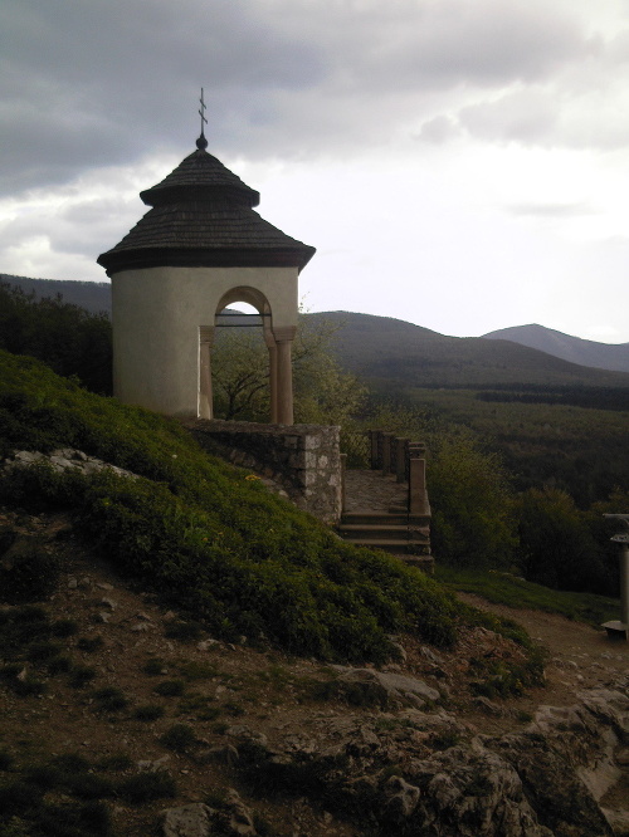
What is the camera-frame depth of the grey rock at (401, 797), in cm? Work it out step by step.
Edges: (399, 776), (399, 820)
Physical size across the line of sight ≈ 25.3 cm
Apparent size = 820 - 776 = 44 px
Focal length ≈ 730 px
Depth = focal length * physical size / apparent size = 730 * 25.3 / 44 = 419.8 cm
